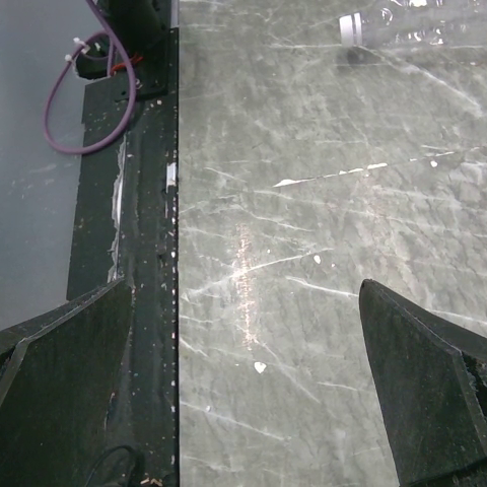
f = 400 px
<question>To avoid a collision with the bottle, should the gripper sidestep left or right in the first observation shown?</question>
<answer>left</answer>
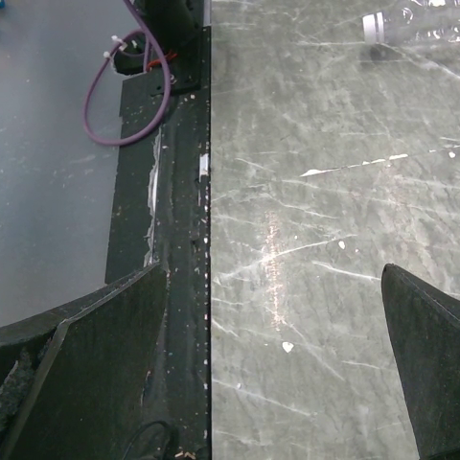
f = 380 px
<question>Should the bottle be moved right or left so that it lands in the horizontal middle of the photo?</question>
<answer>left</answer>
